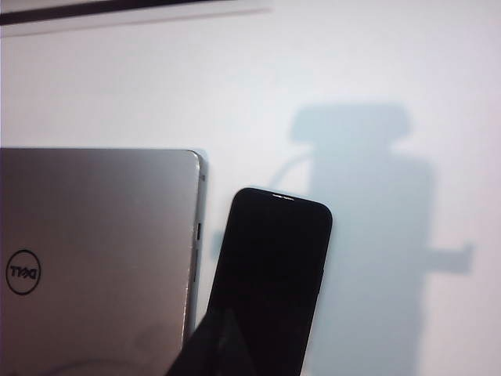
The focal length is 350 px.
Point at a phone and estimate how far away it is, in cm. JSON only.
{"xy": [275, 242], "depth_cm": 26.6}
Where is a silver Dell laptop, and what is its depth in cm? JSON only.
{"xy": [102, 223], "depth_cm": 30.0}
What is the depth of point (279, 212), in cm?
26.7
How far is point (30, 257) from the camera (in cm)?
31.8
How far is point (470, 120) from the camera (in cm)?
24.4
